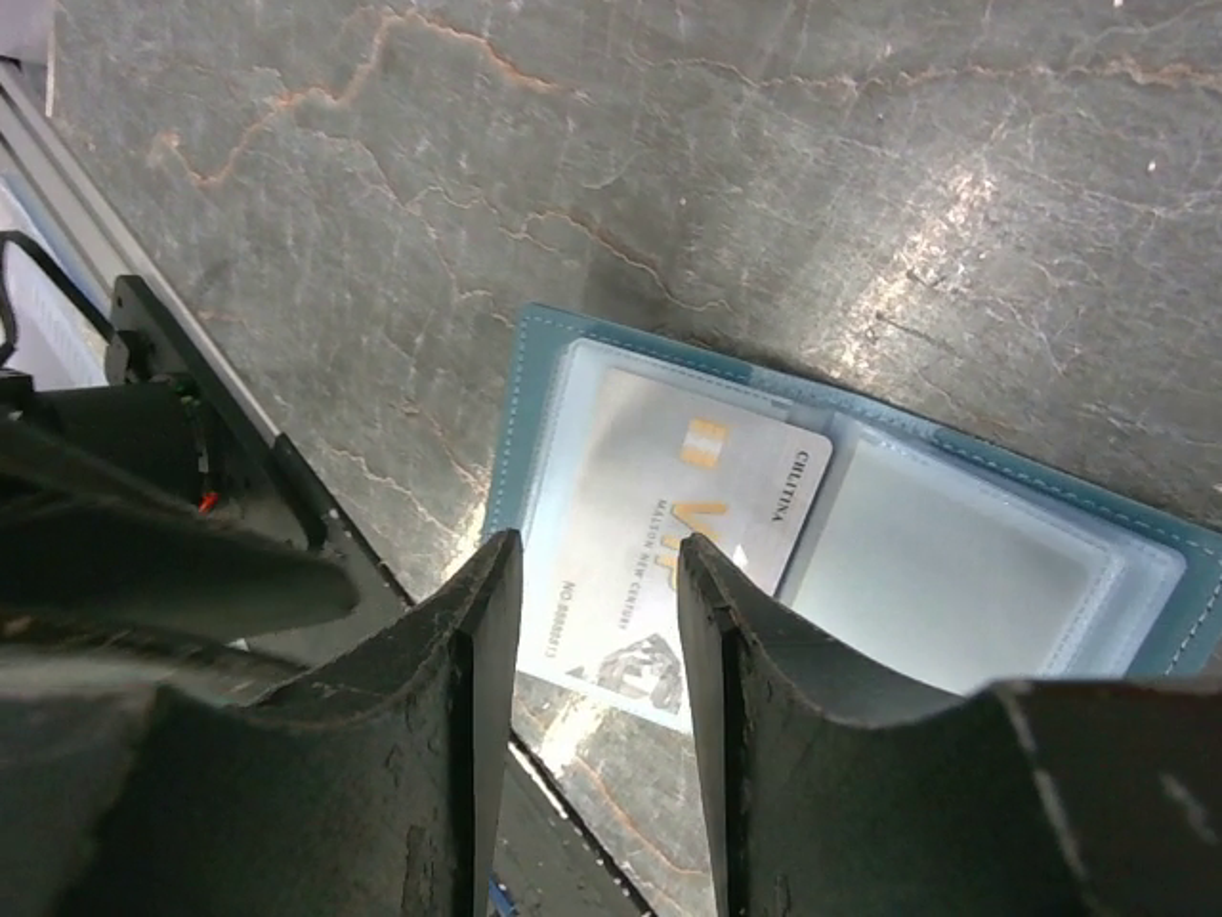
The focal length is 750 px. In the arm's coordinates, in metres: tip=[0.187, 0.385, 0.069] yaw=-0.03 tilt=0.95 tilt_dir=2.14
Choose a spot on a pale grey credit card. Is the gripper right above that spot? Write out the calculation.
Pale grey credit card: pixel (667, 526)
Where the gripper would land: (694, 515)
Offset right in the image ≈ -0.008 m
Offset up in the image ≈ -0.004 m
Image right, in the arm's axes = (cos(yaw), sin(yaw)) = (cos(-0.03), sin(-0.03)) = (1.000, -0.030)
Image up, in the arm's axes = (-sin(yaw), cos(yaw)) = (0.030, 1.000)
Move = offset right × image right + offset up × image up = -0.008 × (1.000, -0.030) + (-0.004) × (0.030, 1.000) = (-0.008, -0.004) m
Target = tip + move = (0.187, 0.385) + (-0.008, -0.004) = (0.179, 0.381) m
Length of the move = √((-0.008)² + (-0.004)²) = 0.009 m
Lined up (within 0.02 m)? 0.009 < 0.02, so yes
